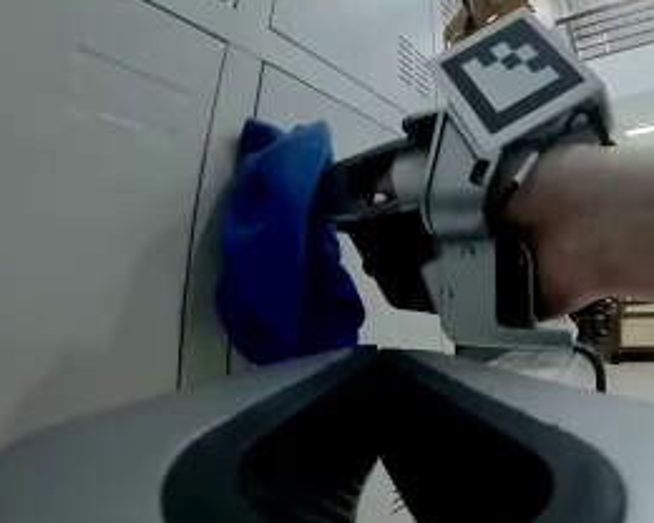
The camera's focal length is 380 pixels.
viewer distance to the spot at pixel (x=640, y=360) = 1.189 m.
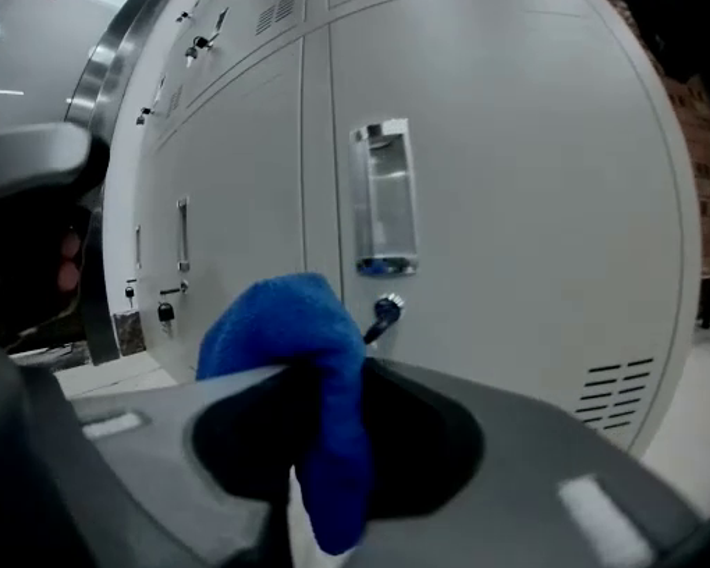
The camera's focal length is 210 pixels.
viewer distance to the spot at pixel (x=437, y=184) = 0.119 m.
